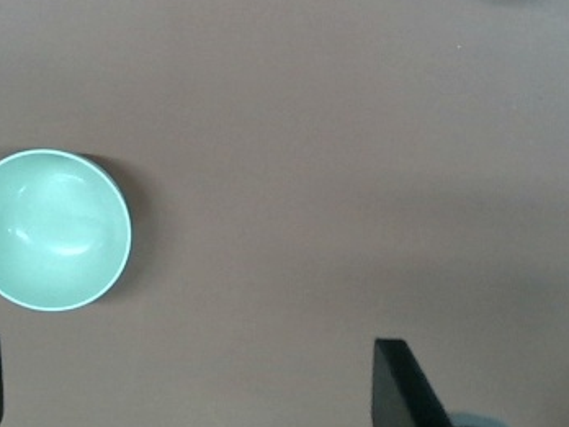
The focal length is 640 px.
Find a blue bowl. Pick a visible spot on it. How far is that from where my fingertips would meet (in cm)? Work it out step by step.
Where the fingertips would meet: pixel (192, 352), depth ~ 16.4 cm
Blue bowl: pixel (46, 216), depth ~ 55.3 cm
Forward = object depth - fingertip depth = 55.3 - 16.4 = 38.9 cm
Right of the fingertips ~ -15.4 cm
Down from the fingertips ~ 2.3 cm
Straight-line distance = sqrt(forward**2 + right**2 + down**2) = sqrt(38.9**2 + (-15.4)**2 + 2.3**2) = 41.9 cm
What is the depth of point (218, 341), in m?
0.576
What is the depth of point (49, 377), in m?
0.585
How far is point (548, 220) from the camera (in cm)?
55.2
